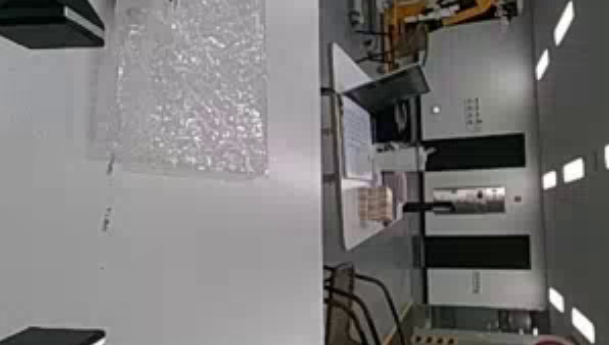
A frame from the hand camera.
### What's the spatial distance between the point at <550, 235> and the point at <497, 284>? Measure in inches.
About 48.7 inches apart.

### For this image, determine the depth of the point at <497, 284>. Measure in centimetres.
Depth: 775.7 centimetres.

